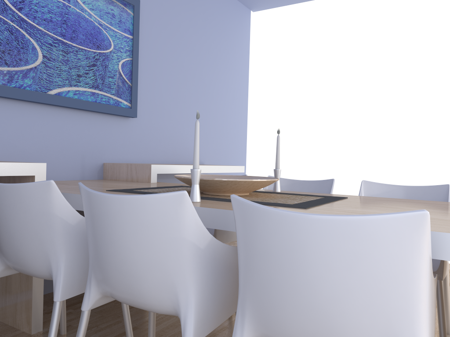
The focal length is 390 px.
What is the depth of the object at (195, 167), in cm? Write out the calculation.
Opposite edges: (196, 111), (195, 202)
True size ≈ 34.5 cm
Size in the image = √((196 - 195)² + (202 - 111)²) = 91 px
Distance = focal length · true size / size in the image = 390 · 34.5 / 91 = 147.9 cm
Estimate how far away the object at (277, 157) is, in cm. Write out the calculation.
Opposite edges: (278, 128), (277, 191)
True size ≈ 34.5 cm
Size in the image = √((278 - 277)² + (191 - 128)²) = 63 px
Distance = focal length · true size / size in the image = 390 · 34.5 / 63 = 213.6 cm
